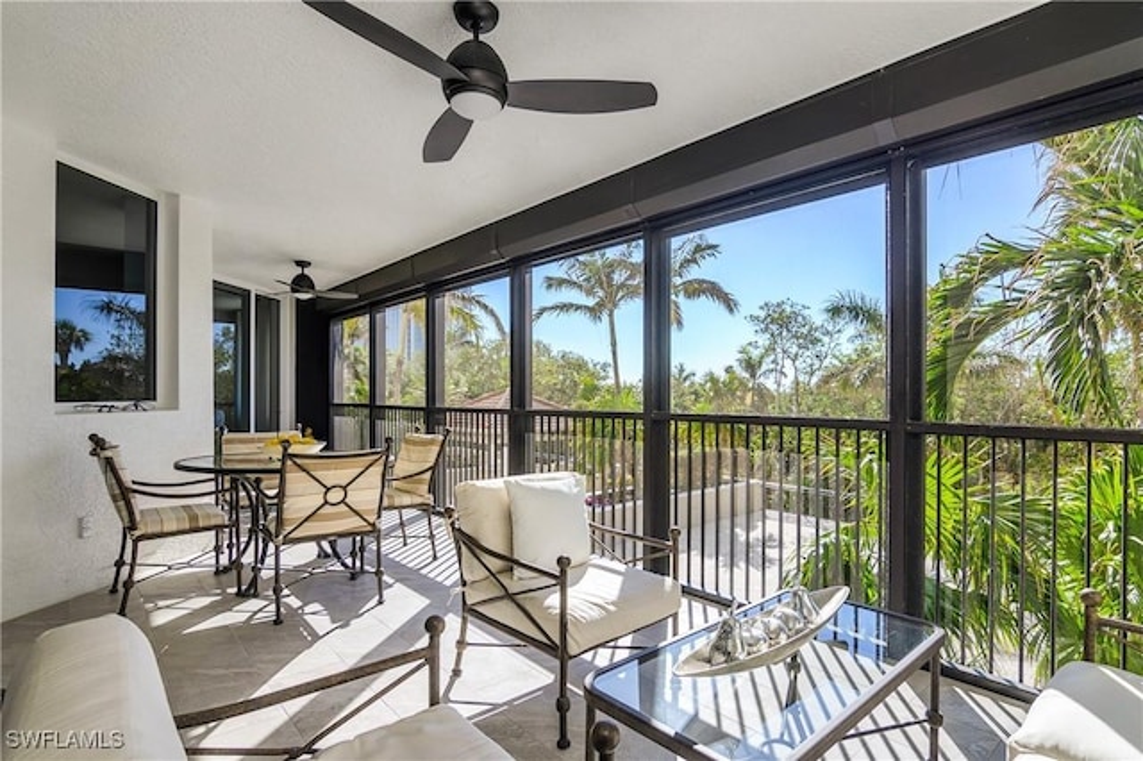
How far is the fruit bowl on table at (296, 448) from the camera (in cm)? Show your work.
Edge pixels: (264, 447), (323, 449)
True span: about 37.9 cm
Span in the image = sqrt((323 - 264)^2 + (449 - 447)^2) = 59 px
Focal length: about 580 px
Depth = focal length * true span / span in the image = 580 * 37.9 / 59 = 372.6 cm
